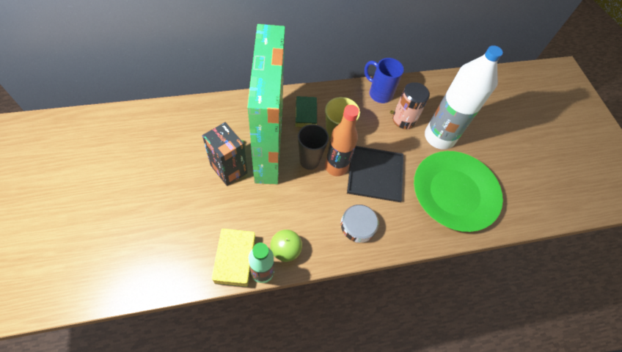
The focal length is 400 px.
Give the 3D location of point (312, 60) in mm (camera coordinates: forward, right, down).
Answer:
(1241, 6, -358)

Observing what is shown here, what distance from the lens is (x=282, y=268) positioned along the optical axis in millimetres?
889

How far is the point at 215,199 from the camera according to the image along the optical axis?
3.134ft

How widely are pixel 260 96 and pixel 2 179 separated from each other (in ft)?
2.22

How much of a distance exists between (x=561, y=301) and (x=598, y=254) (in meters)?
0.34

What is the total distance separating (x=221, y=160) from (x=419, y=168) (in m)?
0.50

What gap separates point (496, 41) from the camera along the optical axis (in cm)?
133.6

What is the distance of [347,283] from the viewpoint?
1800 mm

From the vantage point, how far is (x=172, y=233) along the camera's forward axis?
2.976 feet

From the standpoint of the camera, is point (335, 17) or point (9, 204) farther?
point (335, 17)

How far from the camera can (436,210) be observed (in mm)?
977

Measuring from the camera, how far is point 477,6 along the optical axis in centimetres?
118.3

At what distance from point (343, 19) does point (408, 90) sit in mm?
296

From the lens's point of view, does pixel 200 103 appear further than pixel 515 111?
No

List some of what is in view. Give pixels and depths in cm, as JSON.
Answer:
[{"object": "bottle", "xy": [463, 100], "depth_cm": 91.0}, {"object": "sponge", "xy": [233, 258], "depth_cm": 85.3}, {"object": "mug", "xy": [382, 82], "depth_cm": 107.0}]

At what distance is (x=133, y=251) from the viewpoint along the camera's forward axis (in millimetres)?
880

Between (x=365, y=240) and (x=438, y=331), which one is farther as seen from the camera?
(x=438, y=331)

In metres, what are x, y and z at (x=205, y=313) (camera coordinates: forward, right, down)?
(1.690, -0.447, 0.580)
